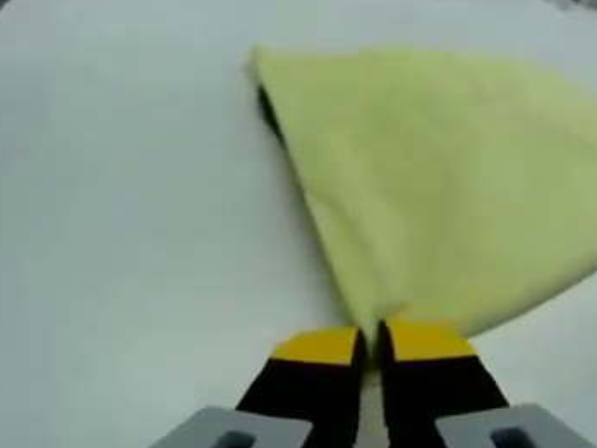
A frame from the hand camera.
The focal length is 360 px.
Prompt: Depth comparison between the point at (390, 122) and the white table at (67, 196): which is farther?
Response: the point at (390, 122)

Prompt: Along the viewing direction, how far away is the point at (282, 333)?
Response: 13.4 centimeters

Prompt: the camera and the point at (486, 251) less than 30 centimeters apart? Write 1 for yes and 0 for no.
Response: 1

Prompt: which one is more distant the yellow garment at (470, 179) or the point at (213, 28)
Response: the point at (213, 28)

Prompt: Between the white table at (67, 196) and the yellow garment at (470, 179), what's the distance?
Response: 21.4 centimeters

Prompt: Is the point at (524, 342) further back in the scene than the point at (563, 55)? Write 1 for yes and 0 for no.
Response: 0

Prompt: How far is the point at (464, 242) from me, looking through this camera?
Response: 15.6 centimeters

